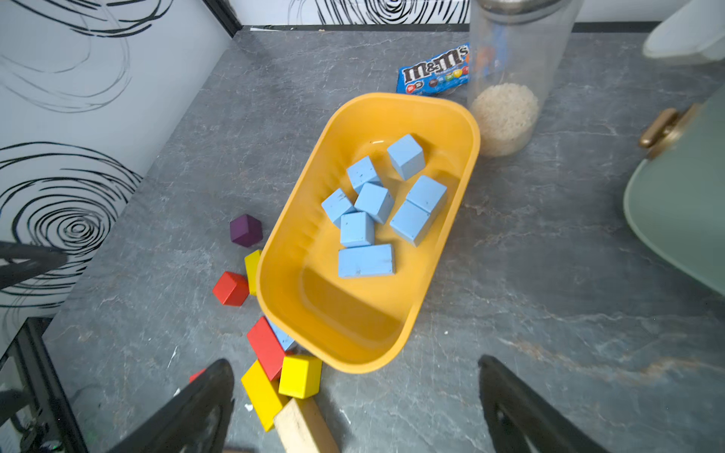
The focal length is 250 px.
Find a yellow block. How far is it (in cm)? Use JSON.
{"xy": [300, 367], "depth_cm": 24.6}
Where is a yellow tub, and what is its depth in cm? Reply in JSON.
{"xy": [351, 318], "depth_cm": 27.2}
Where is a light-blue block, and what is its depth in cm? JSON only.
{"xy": [363, 261], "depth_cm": 27.2}
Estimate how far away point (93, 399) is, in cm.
37.3
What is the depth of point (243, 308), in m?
0.331
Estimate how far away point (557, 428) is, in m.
0.062
